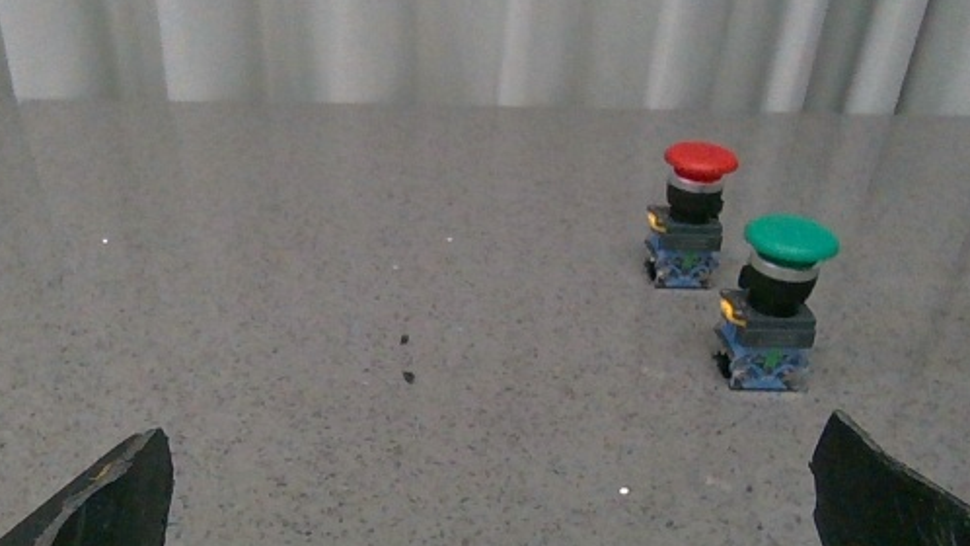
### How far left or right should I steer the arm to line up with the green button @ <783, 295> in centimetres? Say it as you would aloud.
fifteen centimetres to the right

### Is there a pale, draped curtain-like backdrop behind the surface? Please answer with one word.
Yes

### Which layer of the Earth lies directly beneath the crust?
The mantle

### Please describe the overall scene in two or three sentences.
Two push-button switches, one with a red cap and one with a green cap, stand on the right side of a grey speckled surface. Pale, folded material hangs across the background, and the dark tips of a gripper are visible at the lower left and lower right edges.

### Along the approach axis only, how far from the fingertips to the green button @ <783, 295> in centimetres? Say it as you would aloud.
twenty-one centimetres

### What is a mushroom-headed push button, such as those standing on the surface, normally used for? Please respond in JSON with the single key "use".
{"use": "Operating an electrical control, such as starting or stopping a machine, by pressing it"}

